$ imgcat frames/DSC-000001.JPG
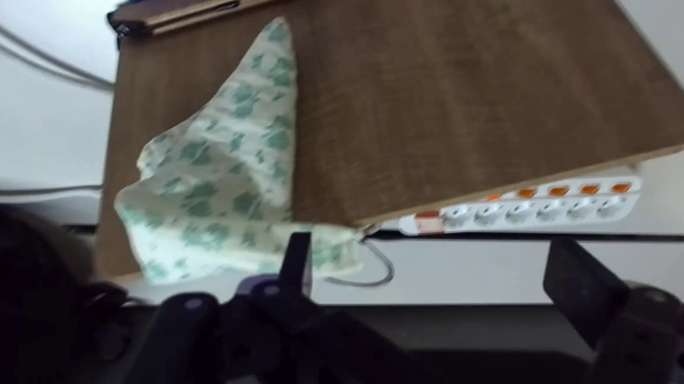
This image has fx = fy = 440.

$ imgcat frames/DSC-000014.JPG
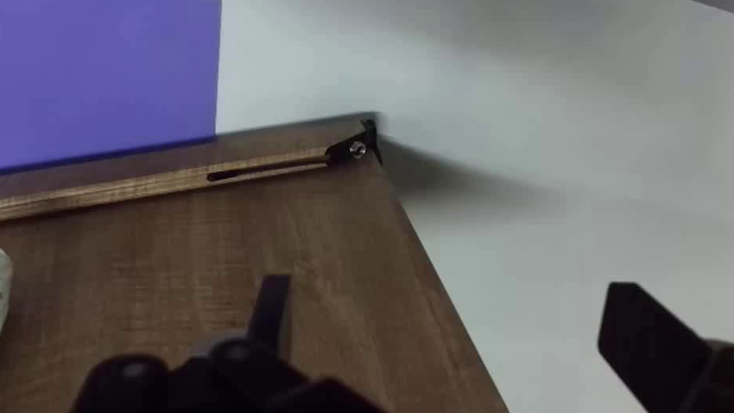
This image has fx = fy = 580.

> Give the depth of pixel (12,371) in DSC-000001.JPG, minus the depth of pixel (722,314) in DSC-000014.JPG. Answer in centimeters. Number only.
-9.9
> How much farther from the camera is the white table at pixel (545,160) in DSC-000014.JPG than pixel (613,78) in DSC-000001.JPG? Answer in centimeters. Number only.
22.7
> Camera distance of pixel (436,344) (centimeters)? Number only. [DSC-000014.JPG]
30.2
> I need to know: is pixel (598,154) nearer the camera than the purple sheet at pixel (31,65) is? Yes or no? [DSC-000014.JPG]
No
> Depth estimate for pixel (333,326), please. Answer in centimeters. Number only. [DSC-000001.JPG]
9.3
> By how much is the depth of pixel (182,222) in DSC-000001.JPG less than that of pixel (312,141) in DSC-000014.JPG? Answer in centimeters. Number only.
15.8
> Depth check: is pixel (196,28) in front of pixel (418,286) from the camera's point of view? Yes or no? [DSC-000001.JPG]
Yes
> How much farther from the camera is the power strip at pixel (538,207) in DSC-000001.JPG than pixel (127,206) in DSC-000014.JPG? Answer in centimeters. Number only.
17.9
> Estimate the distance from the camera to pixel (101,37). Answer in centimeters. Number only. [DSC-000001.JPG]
43.7
